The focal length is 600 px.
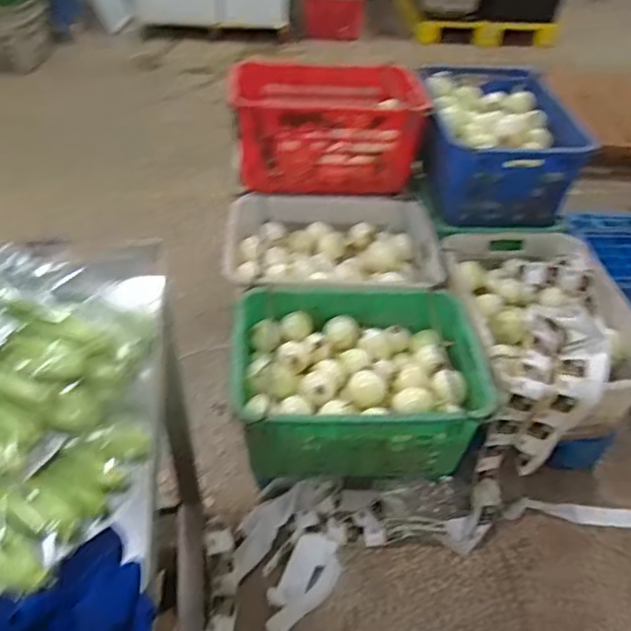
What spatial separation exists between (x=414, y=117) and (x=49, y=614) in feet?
4.705

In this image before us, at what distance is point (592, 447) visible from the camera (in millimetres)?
1552

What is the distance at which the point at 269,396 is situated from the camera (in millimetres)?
1260

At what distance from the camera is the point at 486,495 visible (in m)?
1.414

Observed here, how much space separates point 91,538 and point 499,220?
4.490 feet

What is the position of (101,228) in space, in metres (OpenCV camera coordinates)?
(-0.691, -0.280, 1.925)

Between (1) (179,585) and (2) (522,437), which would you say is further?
(2) (522,437)

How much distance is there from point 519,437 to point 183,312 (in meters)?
1.029

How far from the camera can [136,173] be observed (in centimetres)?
238.9

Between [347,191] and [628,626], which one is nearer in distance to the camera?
[628,626]

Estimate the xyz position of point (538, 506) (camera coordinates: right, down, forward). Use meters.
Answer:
(0.538, 0.459, 1.439)

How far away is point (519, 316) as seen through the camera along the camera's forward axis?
4.827ft

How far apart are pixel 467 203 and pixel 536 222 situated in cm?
20.4

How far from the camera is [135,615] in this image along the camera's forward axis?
0.518m

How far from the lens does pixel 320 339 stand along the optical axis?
139.4 cm

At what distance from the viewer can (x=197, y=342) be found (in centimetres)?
179.2

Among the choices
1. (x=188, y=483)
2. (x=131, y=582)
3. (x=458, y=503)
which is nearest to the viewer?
(x=131, y=582)

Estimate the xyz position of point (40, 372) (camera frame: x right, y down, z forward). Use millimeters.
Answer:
(-300, 62, 650)

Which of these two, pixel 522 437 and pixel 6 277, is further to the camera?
pixel 522 437

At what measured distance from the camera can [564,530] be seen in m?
1.422

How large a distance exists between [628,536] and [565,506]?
15.0 cm

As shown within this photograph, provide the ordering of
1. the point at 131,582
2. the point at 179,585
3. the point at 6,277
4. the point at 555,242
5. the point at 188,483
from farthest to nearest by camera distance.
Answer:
1. the point at 555,242
2. the point at 188,483
3. the point at 179,585
4. the point at 6,277
5. the point at 131,582

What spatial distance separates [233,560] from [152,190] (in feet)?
4.756
